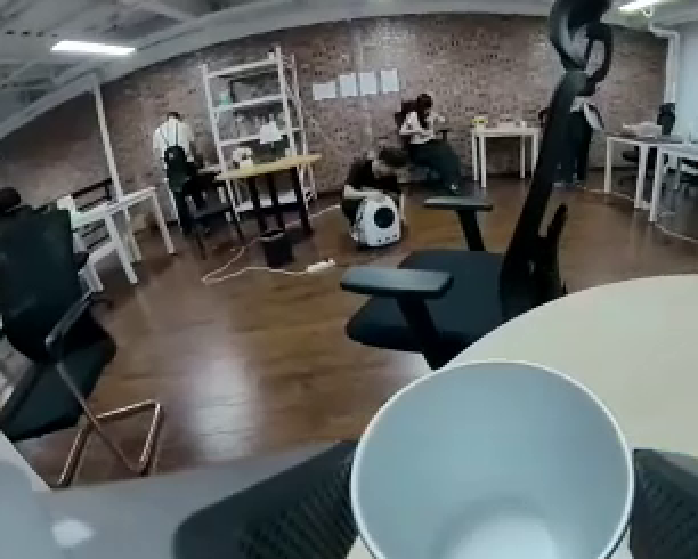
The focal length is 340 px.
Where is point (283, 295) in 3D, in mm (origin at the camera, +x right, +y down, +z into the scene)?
(-439, 106, 2461)

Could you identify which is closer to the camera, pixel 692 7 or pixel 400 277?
pixel 400 277

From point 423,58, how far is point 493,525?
15.723 feet

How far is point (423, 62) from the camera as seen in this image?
3.910 metres

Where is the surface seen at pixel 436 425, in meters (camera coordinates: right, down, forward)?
(0.024, 0.044, 0.097)

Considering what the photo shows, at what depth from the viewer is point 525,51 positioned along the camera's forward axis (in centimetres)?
355.7

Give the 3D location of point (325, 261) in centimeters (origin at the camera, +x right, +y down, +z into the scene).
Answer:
(-18.7, -14.1, 280.6)

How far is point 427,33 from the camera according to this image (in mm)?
3751

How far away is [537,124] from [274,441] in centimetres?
458.9

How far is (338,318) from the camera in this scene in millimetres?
2032

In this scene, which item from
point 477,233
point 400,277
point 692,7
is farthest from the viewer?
point 692,7

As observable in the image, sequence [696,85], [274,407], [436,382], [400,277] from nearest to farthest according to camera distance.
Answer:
[436,382] → [400,277] → [274,407] → [696,85]

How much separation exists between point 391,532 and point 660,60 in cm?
586.4

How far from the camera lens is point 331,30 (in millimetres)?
3945

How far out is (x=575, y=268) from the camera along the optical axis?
75.18 inches

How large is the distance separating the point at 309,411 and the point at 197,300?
166.5cm

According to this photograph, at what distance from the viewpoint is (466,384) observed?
0.314 ft

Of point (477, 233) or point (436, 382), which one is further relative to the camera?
point (477, 233)

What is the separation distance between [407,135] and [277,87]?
172.4 cm

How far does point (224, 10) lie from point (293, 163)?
2.407 metres

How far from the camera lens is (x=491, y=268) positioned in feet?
3.382

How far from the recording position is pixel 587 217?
102.73 inches

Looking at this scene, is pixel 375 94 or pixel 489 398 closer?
pixel 489 398
